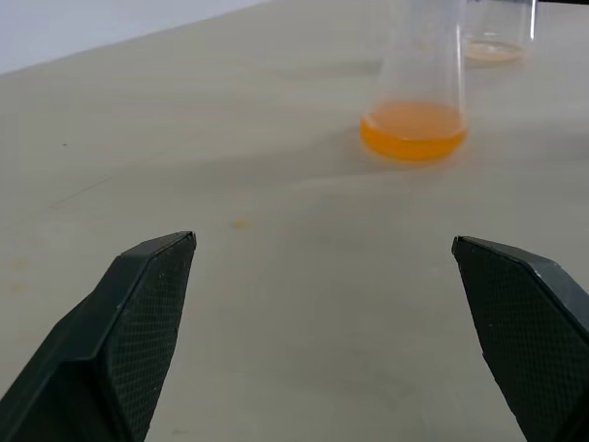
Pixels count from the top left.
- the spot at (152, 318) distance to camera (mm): 73
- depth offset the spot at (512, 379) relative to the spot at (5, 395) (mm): 21
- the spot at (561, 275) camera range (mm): 70
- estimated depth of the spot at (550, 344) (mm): 64
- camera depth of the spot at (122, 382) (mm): 61
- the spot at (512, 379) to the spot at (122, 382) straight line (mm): 72
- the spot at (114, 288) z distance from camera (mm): 66
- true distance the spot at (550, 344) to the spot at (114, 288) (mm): 75
